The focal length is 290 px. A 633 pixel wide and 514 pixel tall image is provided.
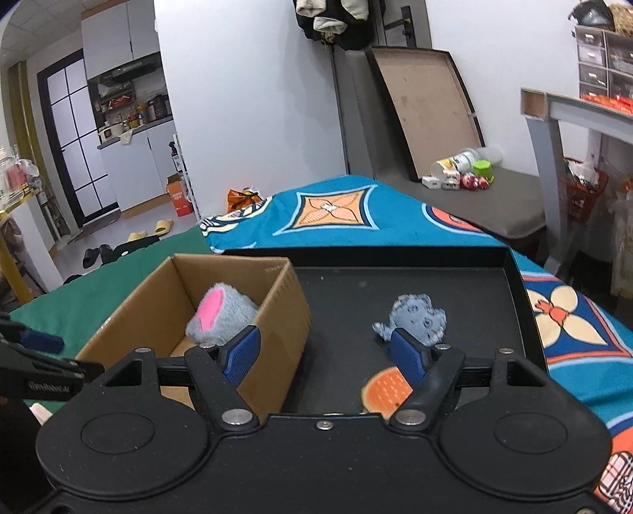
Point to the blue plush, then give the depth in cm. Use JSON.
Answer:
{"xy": [419, 316], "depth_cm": 27.6}

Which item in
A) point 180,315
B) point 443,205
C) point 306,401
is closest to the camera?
point 306,401

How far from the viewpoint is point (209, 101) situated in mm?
1256

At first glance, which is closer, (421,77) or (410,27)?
(421,77)

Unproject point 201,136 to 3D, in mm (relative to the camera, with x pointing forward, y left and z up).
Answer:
(1336, 642, 645)

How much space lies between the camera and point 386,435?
0.05 m

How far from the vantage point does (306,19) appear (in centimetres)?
99.1

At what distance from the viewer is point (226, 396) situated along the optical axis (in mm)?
63

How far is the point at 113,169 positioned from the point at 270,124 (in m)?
1.73

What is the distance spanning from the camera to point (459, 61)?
743mm

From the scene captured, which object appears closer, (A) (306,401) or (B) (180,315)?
(A) (306,401)

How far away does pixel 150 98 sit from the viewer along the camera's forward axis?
2189mm

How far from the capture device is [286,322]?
23.7 cm

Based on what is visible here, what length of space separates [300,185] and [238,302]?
150.8 cm

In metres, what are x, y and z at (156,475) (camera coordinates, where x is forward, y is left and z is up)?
(0.034, 0.029, -0.037)

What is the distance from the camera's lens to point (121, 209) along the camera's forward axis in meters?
2.25

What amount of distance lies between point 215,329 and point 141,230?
86.47 inches

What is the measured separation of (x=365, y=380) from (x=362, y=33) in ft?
4.38
